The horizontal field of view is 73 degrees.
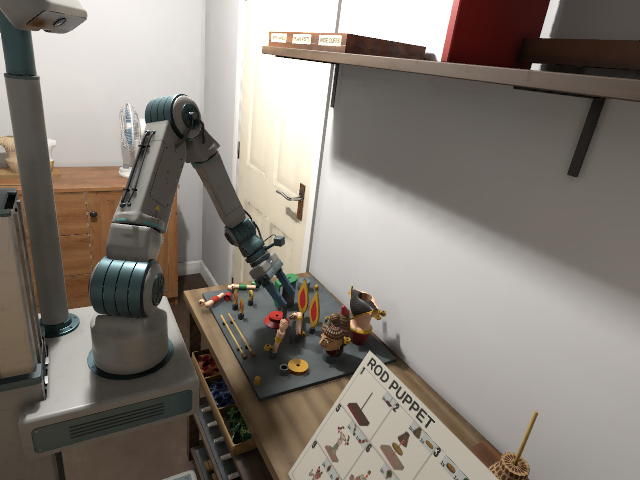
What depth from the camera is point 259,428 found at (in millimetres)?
957

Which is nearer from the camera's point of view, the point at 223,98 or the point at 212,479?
the point at 212,479

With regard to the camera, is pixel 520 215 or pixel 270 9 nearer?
pixel 520 215

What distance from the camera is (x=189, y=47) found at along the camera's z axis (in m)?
2.54

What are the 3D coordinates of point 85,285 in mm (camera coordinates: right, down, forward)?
(-1299, 252, 2376)

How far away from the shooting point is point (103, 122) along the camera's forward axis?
247.2 centimetres

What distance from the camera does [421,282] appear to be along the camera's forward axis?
1.16 meters

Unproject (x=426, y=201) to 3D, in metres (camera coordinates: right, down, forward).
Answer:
(0.276, -0.100, 1.110)

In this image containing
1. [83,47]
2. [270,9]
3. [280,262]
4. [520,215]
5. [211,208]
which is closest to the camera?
[520,215]

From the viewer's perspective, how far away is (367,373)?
0.81 m

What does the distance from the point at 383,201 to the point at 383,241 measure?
0.12 metres

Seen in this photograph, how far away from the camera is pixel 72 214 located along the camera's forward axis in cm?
220.3

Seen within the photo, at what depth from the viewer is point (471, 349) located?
102.8 centimetres

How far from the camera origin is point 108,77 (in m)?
2.40

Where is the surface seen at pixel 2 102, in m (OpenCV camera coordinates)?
(-1.636, -0.709, 2.210)

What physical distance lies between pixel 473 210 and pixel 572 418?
46.1 cm

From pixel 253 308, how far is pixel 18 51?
0.90 meters

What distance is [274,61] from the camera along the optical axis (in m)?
1.80

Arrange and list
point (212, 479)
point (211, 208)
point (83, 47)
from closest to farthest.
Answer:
point (212, 479), point (83, 47), point (211, 208)

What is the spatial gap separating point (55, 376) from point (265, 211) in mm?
1303

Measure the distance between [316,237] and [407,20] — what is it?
2.622 ft

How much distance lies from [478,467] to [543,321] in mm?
367

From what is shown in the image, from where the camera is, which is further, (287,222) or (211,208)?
(211,208)
